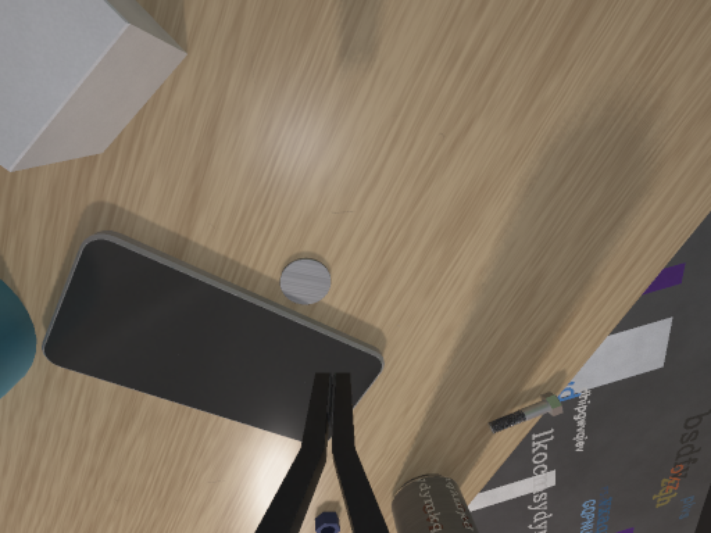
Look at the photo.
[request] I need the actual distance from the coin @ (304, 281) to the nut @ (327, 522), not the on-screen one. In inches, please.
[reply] 7.4
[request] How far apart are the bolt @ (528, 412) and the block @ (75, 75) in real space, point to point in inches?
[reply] 10.9
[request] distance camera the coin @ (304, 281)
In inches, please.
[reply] 7.0
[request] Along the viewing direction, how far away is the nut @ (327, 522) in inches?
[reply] 9.8
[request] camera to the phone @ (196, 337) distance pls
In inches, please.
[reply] 6.9
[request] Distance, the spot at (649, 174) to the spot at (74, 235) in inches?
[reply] 11.1
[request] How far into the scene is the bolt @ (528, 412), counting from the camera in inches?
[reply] 9.2
